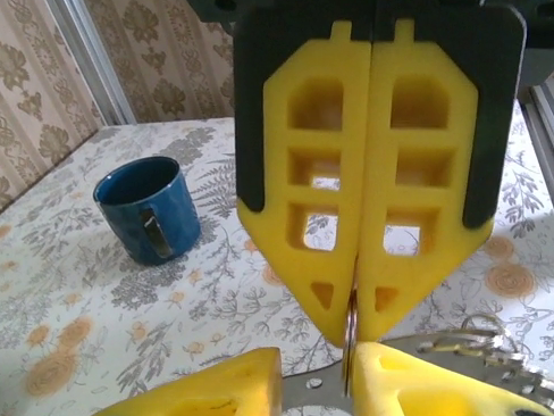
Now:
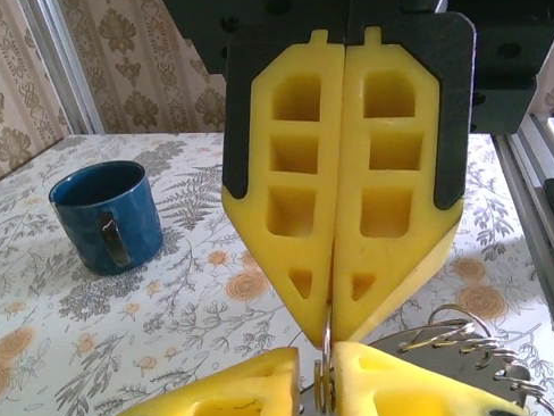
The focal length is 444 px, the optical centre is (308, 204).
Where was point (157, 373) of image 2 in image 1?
[205, 357]
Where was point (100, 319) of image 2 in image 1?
[149, 308]
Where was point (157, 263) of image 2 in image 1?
[196, 252]
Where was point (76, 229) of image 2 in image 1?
[120, 224]
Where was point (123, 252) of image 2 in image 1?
[165, 245]
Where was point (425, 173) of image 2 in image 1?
moved
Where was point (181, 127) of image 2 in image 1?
[208, 112]
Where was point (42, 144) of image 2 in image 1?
[79, 138]
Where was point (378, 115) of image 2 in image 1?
moved
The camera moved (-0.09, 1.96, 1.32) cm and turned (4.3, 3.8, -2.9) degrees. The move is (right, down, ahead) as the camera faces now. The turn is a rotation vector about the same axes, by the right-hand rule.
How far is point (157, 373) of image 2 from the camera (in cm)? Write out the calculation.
In image 1: (205, 357)
Lens distortion: small
Corrected for the turn = (205, 357) rotated by (-4.3, -3.8, 2.9) degrees = (161, 392)
Disparity in y = 392 - 373 = 19 px
Pixels from centre = 392 - 204 = 188 px
Depth = (focal length × move down - pixels from centre × move ahead) / disparity = (444 × 1.96 - 188 × 1.32) / 19 = (870.24 - 248.16) / 19 = 622.08 / 19 = 32.7 cm
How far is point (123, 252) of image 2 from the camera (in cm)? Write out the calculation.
In image 1: (165, 245)
Lens distortion: small
Corrected for the turn = (165, 245) rotated by (-4.3, -3.8, 2.9) degrees = (127, 272)
Disparity in y = 272 - 252 = 20 px
Pixels from centre = 272 - 204 = 68 px
Depth = (focal length × move down - pixels from centre × move ahead) / disparity = (444 × 1.96 - 68 × 1.32) / 20 = (870.24 - 89.76) / 20 = 780.48 / 20 = 39.0 cm
